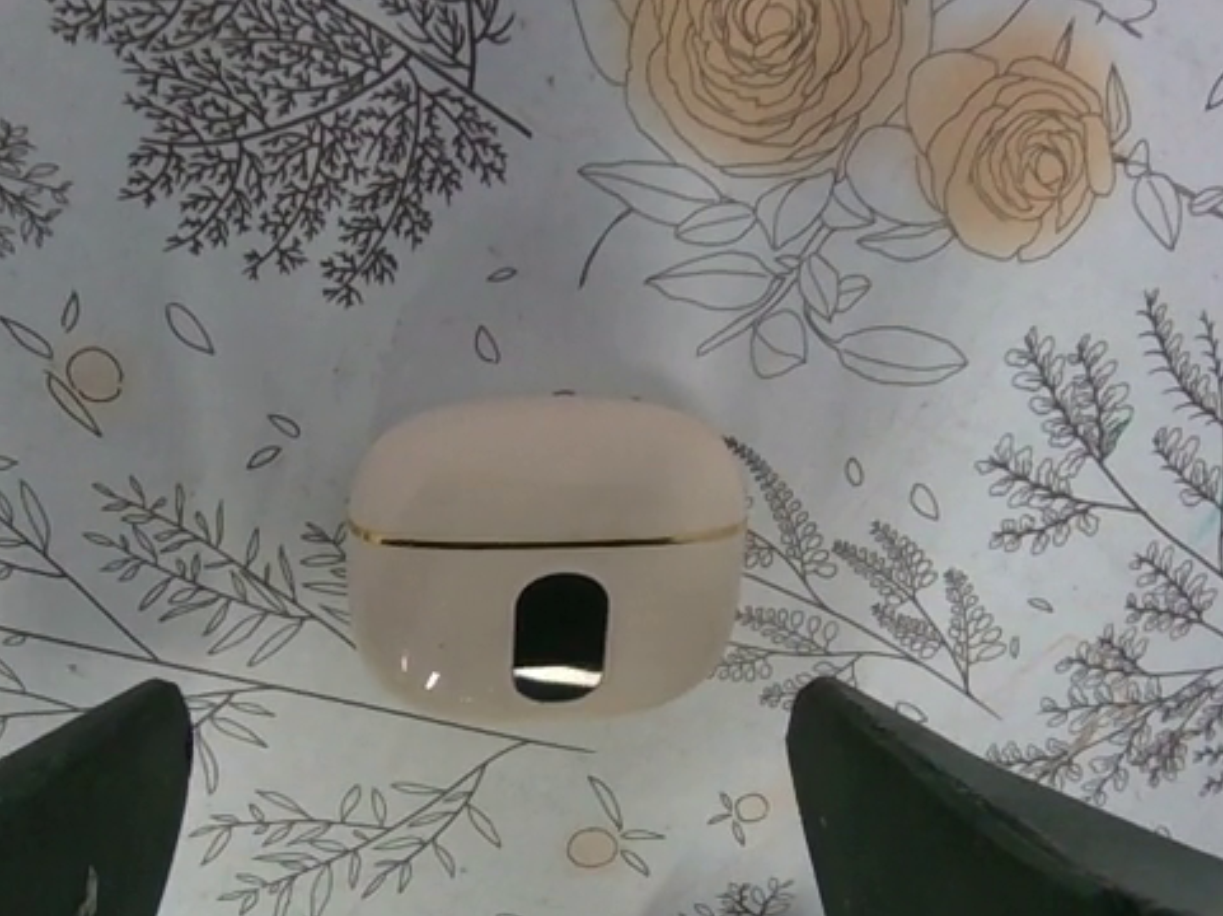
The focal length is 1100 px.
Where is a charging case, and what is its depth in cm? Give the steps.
Location: (547, 510)
Edges: (352, 558), (741, 558)
Size in pixels = 741 - 352 = 389 px
Physical size ≈ 5.1 cm
Depth = focal length * physical size / size in pixels = 1100 * 5.1 / 389 = 14.4 cm
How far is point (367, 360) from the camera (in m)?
0.151
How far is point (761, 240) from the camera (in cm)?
15.2
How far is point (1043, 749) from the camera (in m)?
0.189
